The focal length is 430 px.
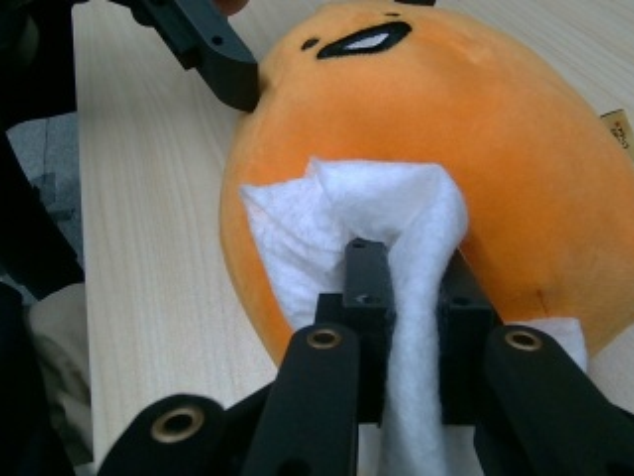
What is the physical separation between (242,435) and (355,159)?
0.071 meters

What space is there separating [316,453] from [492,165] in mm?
74

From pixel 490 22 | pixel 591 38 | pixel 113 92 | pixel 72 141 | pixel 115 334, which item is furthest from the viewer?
pixel 72 141

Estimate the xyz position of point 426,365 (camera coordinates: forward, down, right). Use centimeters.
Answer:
(7.4, 2.2, 1.9)

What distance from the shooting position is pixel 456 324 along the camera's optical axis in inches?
2.84

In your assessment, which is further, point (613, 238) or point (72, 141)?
point (72, 141)

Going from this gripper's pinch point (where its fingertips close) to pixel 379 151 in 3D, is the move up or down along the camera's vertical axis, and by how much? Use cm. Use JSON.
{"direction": "up", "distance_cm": 2.9}

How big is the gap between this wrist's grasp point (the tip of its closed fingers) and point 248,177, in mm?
48

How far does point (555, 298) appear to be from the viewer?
9.8 centimetres

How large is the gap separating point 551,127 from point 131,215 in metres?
0.212

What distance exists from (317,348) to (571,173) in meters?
0.071

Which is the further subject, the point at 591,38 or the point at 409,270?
the point at 591,38

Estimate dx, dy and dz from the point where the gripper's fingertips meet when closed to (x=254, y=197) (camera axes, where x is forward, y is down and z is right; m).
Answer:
(0.007, -0.018, -0.035)

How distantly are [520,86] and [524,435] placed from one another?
0.309ft

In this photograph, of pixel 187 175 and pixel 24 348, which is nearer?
pixel 187 175

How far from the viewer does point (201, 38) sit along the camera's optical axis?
0.383 ft

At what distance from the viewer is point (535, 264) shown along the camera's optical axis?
9.5 centimetres

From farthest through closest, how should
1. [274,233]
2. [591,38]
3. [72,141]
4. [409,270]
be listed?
1. [72,141]
2. [591,38]
3. [274,233]
4. [409,270]

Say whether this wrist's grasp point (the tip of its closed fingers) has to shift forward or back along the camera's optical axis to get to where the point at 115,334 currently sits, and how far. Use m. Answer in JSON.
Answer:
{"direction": "forward", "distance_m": 0.086}

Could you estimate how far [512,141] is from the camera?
3.71 inches

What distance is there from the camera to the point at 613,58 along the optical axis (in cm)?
23.5

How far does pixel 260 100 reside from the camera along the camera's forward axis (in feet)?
0.513

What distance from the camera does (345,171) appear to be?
107 millimetres

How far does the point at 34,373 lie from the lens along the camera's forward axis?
285 millimetres

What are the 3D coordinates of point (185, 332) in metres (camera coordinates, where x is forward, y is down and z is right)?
(0.190, 0.040, -0.056)

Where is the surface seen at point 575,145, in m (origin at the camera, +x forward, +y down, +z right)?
(0.096, -0.022, 0.061)

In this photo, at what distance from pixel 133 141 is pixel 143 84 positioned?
64 millimetres
